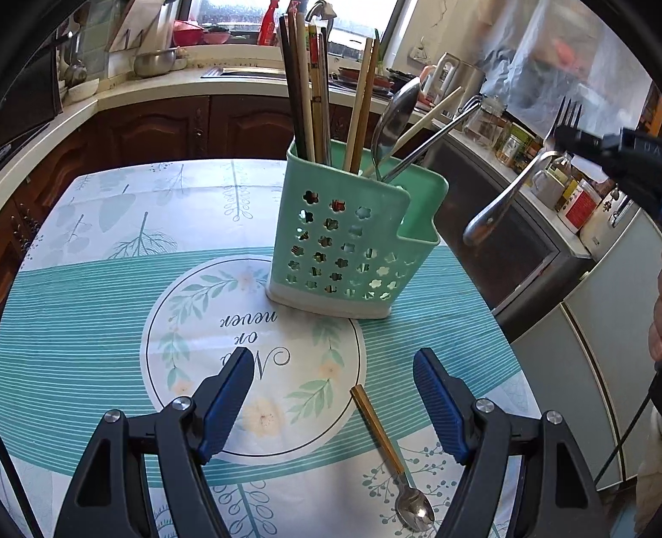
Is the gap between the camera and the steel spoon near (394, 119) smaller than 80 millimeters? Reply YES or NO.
NO
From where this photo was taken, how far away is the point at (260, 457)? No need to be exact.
150 millimeters
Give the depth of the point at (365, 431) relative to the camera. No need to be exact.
183 millimeters
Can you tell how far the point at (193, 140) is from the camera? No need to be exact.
607 millimeters
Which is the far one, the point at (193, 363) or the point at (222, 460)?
the point at (193, 363)
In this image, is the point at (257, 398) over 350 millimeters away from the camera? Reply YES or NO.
NO
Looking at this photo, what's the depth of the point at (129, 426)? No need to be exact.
57 millimeters
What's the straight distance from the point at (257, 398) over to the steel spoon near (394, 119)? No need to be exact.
216 millimeters
